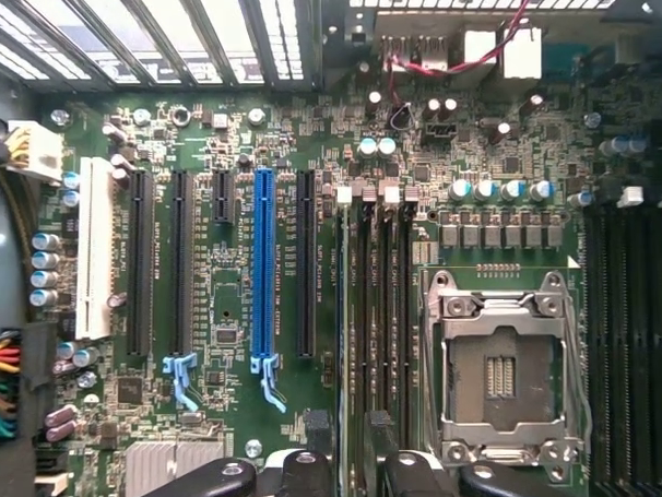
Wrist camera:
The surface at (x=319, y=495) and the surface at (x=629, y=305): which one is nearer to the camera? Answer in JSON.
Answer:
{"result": "surface at (x=319, y=495)"}
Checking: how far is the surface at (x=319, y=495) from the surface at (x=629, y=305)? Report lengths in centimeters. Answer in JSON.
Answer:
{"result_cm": 20}
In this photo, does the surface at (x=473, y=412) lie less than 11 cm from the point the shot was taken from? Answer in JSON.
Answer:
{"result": false}
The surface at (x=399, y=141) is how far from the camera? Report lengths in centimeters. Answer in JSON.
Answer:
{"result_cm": 22}
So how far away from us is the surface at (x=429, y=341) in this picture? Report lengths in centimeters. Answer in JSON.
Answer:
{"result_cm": 21}
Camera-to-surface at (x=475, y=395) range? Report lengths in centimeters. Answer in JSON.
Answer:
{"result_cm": 21}
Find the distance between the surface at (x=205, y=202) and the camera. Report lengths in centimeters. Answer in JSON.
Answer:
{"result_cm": 22}
